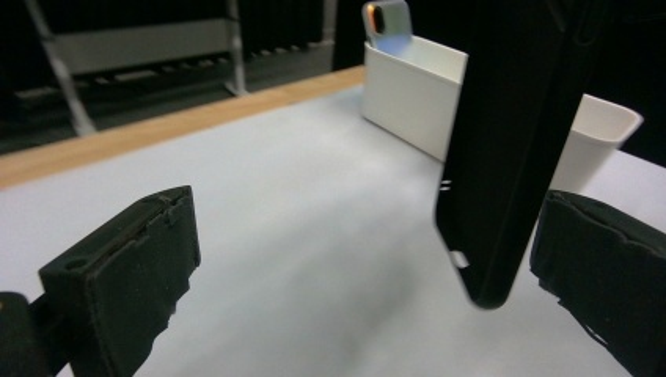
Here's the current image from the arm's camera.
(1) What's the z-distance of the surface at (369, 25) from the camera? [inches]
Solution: approximately 15.7in
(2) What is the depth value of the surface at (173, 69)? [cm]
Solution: approximately 203.3cm
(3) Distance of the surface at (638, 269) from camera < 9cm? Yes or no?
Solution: yes
